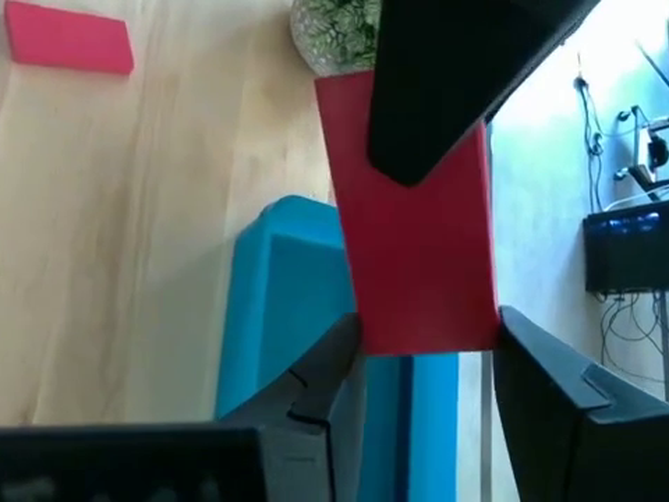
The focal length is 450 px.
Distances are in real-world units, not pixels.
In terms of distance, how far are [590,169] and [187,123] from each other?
2911mm

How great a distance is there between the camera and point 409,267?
94 millimetres

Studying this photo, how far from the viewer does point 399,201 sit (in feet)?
0.297

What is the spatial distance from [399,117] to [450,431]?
34.4 centimetres

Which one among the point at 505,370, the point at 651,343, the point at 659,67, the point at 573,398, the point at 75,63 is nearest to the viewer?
the point at 573,398

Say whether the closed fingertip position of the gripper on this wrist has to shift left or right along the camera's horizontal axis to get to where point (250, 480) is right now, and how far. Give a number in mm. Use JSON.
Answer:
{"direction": "left", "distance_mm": 29}

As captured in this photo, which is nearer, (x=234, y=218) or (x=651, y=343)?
(x=234, y=218)

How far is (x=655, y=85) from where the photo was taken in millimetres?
3365

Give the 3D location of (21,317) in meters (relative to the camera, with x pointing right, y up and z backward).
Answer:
(-0.167, -0.036, -0.261)

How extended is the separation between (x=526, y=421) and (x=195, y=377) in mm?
270

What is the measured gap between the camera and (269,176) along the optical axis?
1.187 feet

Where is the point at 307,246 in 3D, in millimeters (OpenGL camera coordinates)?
(-21, 4, -373)

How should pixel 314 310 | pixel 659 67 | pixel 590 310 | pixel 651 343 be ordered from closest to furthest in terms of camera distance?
pixel 314 310 < pixel 590 310 < pixel 651 343 < pixel 659 67

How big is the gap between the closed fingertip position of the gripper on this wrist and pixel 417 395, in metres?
0.316

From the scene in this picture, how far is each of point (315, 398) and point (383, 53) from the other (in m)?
0.055

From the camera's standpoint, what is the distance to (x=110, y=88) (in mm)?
303

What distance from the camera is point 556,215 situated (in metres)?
2.353

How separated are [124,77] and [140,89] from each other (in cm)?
1.1

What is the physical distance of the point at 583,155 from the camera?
8.634 ft

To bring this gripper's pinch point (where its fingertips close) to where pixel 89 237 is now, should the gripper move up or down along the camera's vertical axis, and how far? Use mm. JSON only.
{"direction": "up", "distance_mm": 27}

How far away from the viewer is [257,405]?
2.56 inches

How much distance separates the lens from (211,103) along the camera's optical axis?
1.121 ft

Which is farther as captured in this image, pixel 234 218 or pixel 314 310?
pixel 314 310

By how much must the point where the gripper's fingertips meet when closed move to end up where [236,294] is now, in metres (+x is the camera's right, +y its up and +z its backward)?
(-0.088, -0.011, -0.209)

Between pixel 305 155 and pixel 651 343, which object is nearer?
pixel 305 155

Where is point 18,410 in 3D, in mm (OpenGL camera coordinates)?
(-165, -84, -256)
